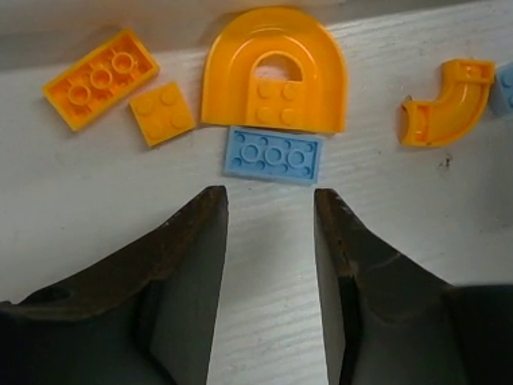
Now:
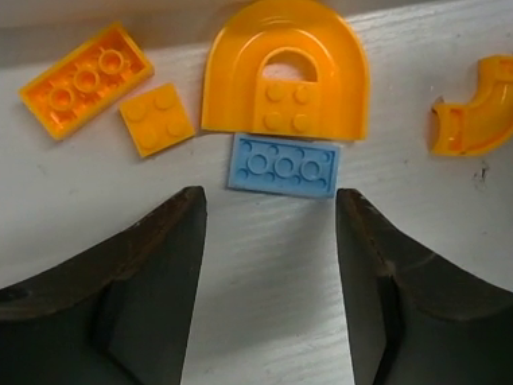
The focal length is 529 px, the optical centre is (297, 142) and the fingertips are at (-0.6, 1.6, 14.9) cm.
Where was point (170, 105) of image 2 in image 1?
[174, 101]
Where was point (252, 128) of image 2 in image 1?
[245, 121]
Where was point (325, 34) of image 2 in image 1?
[308, 40]
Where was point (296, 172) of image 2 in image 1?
[283, 161]
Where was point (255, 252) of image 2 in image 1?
[247, 232]
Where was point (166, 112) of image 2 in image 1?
[170, 107]
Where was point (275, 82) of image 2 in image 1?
[265, 81]
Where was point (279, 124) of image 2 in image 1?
[269, 118]
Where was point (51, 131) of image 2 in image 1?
[70, 123]
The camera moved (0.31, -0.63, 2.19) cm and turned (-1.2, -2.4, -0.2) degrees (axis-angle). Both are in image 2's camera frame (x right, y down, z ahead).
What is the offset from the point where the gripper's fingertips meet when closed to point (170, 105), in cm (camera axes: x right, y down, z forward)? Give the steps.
In image 1: (174, 101)
Lens distortion: small
Without the rotation = (174, 101) rotated by (1.2, 2.4, 0.2) degrees = (197, 90)
Shift in x = 197 - 170 = 27 px
Pixels from centre = 197 - 297 = -100 px
Depth = (focal length * move right - pixels from centre * move ahead) / shift = (529 * 0.31 - (-100) * 2.19) / 27 = (163.99 - (-219)) / 27 = 382.99 / 27 = 14.2 cm
Right of the camera = (x - centre x) * depth / focal length = (170 - 297) * 14.2 / 529 = -3.4 cm
Down from the camera = (y - centre y) * depth / focal length = (105 - 142) * 14.2 / 529 = -1.0 cm
From the fingertips = (right, down, depth) - fingertips = (-3.4, -1.0, 14.2) - (-0.6, 1.6, 14.9) = (-2.8, -2.6, -0.7) cm
If I closed now, would that point be between the fingertips? no
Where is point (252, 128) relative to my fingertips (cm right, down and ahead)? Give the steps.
In image 1: (245, 121)
Lens distortion: small
Without the rotation = (245, 121) rotated by (1.2, 2.4, 0.2) degrees = (267, 110)
Shift in y = 110 - 128 = -18 px
Pixels from centre = 110 - 142 = -32 px
Depth = (focal length * move down - pixels from centre * move ahead) / shift = (529 * (-0.63) - (-32) * 2.19) / (-18) = (-333.27 - (-70.08)) / (-18) = -263.19 / (-18) = 14.6 cm
Right of the camera = (x - centre x) * depth / focal length = (252 - 297) * 14.6 / 529 = -1.2 cm
Down from the camera = (y - centre y) * depth / focal length = (128 - 142) * 14.6 / 529 = -0.4 cm
From the fingertips = (right, down, depth) - fingertips = (-1.2, -0.4, 14.6) - (-0.6, 1.6, 14.9) = (-0.6, -2.0, -0.3) cm
If I closed now, would that point be between the fingertips? maybe
